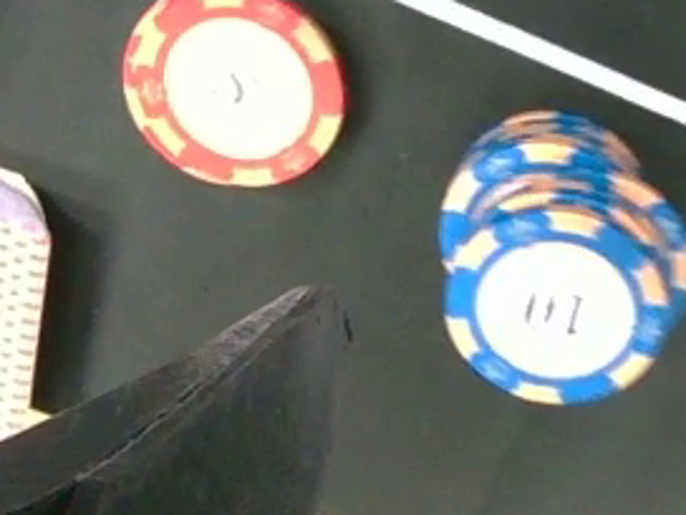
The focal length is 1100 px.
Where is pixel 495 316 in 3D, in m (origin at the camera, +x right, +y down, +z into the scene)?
(0.028, 0.011, 0.199)

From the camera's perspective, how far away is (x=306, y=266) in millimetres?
248

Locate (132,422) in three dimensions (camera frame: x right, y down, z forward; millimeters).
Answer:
(-17, 14, 102)

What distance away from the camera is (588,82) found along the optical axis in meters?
0.212

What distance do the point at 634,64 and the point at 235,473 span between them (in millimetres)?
129

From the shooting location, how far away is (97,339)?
10.64 inches

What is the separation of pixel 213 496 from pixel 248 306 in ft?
0.491

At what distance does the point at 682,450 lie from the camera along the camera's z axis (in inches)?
9.68

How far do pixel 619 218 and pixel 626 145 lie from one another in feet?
0.108

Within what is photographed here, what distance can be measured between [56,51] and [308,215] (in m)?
0.060

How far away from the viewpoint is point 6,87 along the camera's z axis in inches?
9.68

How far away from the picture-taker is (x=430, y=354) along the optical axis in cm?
25.1

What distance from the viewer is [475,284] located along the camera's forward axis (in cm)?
19.7

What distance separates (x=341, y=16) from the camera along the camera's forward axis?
0.720ft

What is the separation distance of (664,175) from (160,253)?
11.1 cm

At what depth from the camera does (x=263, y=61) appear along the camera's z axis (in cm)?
21.4

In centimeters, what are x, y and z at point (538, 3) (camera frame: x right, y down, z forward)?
(3.7, -4.9, 20.7)
